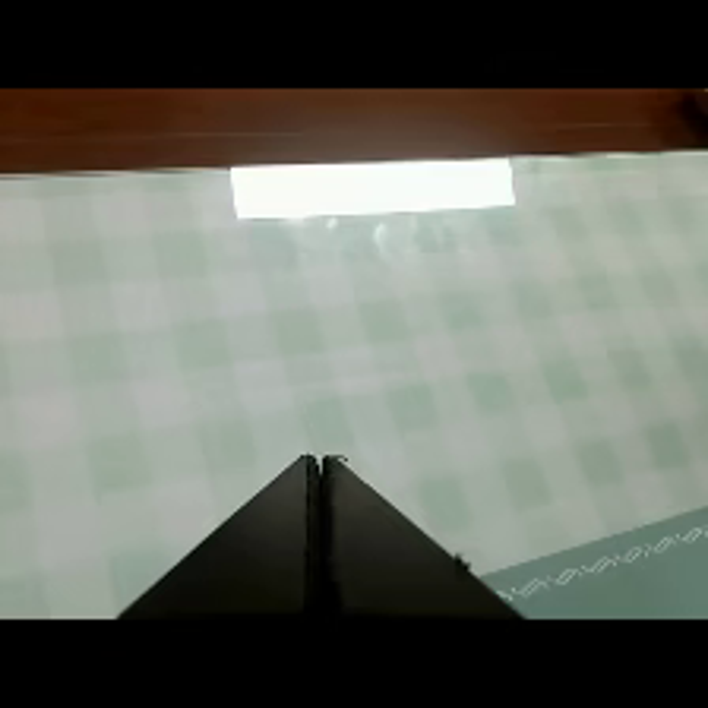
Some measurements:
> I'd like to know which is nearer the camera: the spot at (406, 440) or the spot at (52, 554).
spot at (52, 554)
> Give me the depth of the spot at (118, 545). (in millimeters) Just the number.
487
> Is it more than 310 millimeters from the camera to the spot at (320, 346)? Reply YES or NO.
YES.
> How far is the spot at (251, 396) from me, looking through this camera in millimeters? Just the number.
558
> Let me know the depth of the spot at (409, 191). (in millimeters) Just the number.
689
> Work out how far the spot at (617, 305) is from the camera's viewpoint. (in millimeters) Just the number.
718
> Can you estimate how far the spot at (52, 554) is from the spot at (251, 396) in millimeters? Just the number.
172
